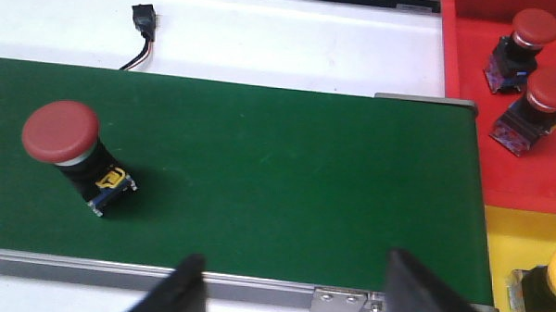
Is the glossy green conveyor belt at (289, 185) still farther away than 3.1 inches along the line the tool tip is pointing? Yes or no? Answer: yes
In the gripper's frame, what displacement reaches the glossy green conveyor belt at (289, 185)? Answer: left by 0.3 inches, down by 2.1 inches and forward by 7.4 inches
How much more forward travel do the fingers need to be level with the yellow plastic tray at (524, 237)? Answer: 8.9 inches
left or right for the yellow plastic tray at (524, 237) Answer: right
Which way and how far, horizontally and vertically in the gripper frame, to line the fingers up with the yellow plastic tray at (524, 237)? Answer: right by 7.0 inches and down by 4.5 inches
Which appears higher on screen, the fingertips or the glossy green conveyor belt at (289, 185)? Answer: the glossy green conveyor belt at (289, 185)
